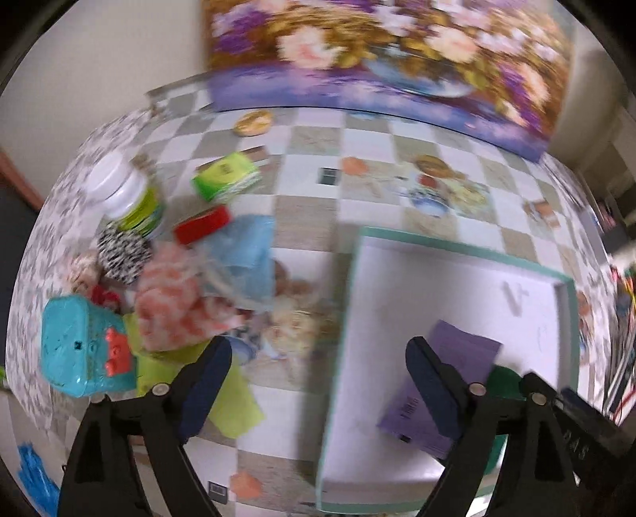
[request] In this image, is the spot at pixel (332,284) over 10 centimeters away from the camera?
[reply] Yes
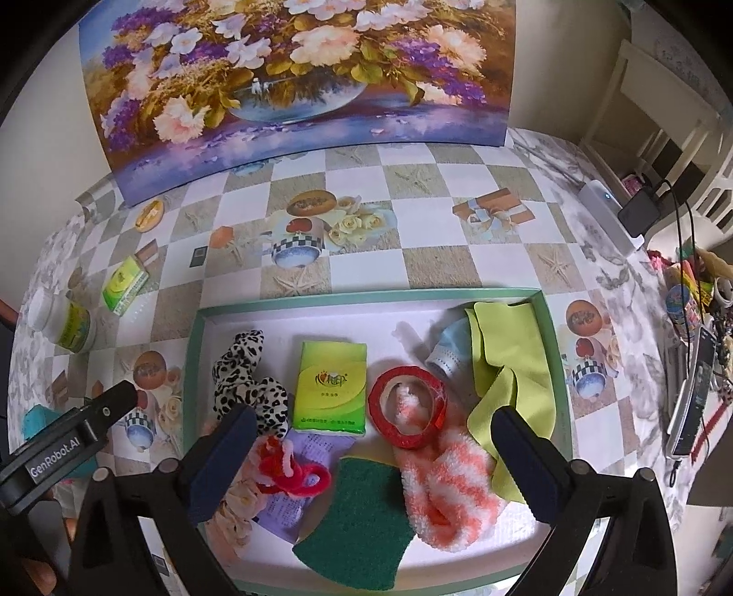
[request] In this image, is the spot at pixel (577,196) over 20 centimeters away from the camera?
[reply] Yes
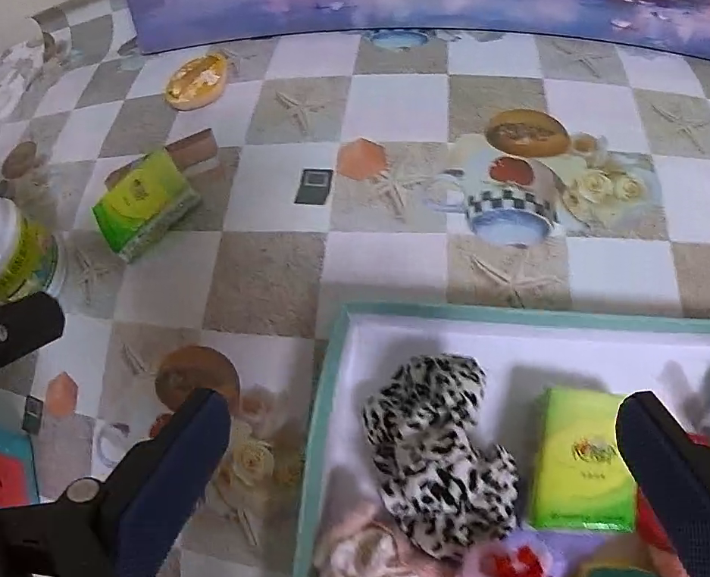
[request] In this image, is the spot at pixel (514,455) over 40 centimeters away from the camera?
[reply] No
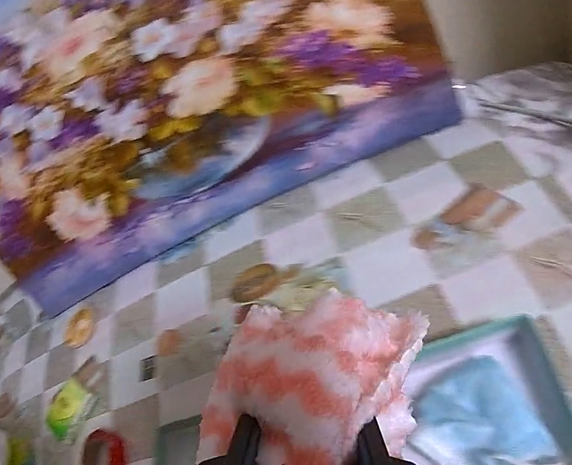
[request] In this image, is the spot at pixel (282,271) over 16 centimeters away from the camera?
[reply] Yes
